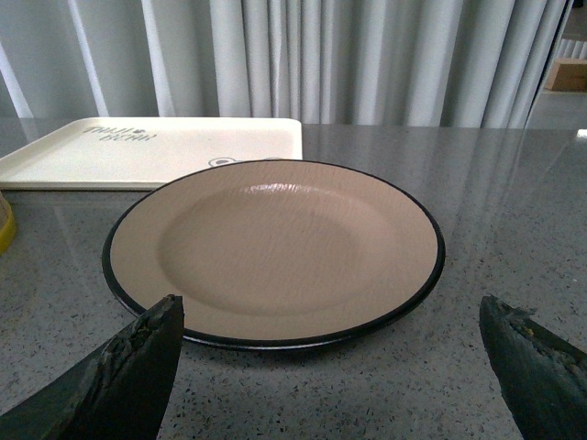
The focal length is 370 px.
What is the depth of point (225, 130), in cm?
60.2
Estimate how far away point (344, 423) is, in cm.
17.8
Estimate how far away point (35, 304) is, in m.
0.25
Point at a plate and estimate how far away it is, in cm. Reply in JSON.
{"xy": [284, 254], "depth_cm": 27.8}
